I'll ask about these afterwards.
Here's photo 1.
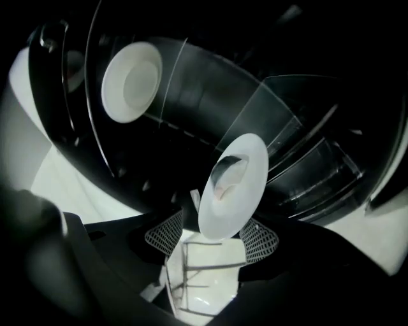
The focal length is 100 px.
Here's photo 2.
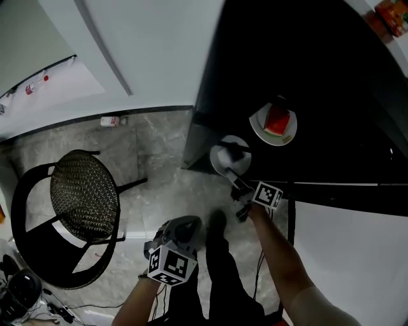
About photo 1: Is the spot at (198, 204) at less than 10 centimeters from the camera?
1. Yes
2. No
2.
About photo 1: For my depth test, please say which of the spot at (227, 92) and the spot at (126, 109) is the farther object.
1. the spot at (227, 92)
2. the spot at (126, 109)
1.
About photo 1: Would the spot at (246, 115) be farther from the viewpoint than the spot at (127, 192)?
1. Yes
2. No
1.
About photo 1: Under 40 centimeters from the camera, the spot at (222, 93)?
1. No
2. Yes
2.
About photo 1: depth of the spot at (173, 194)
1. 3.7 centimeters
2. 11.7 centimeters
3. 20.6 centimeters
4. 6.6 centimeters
3.
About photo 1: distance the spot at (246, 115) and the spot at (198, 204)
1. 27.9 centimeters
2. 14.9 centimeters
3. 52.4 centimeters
1.
